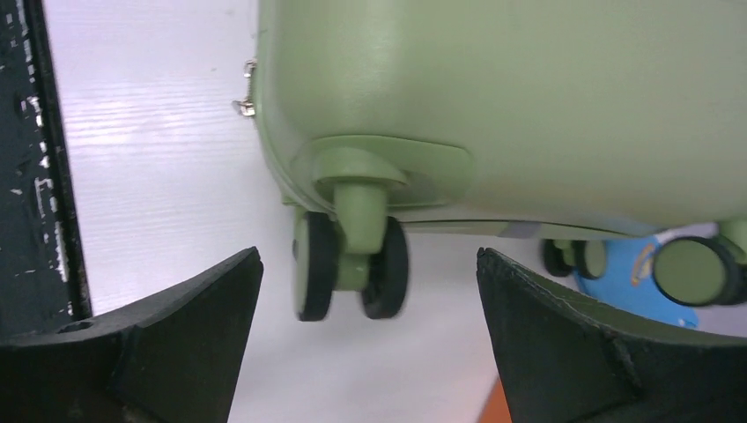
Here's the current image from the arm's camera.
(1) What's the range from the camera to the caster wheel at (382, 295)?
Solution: The distance between the camera and the caster wheel at (382, 295) comes out to 0.176 m.
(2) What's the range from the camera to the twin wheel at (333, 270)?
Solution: The distance between the camera and the twin wheel at (333, 270) comes out to 0.166 m.
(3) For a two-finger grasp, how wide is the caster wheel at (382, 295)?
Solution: To fit around the caster wheel at (382, 295), the fingers should spread 0.018 m.
